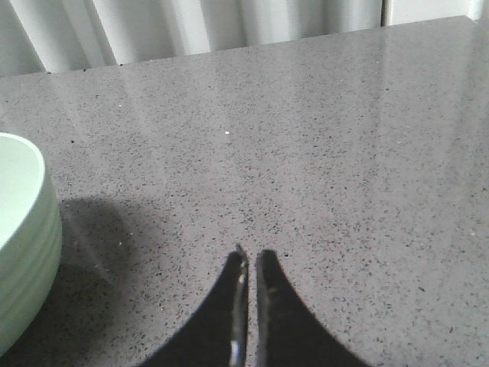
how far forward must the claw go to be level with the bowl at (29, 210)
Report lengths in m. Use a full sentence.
Along the gripper's pointing direction, the bowl lies ahead of the fingertips by 0.082 m.
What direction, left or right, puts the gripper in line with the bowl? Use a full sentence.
Relative to the gripper, the bowl is on the left.
